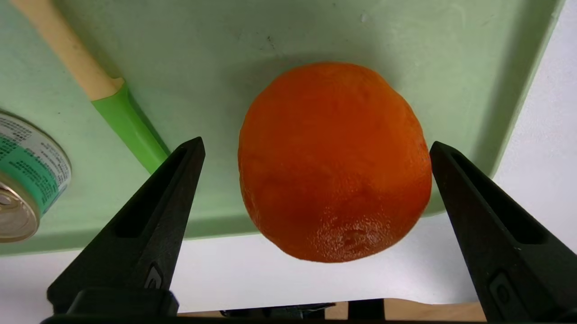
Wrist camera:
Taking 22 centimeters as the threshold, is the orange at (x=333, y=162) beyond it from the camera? No.
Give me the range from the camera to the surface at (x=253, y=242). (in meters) 0.221 meters.
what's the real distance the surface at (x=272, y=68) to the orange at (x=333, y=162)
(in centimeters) 6.3 centimeters.
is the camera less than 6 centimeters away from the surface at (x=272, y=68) No.
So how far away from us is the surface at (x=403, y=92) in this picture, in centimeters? 13.9 centimeters.
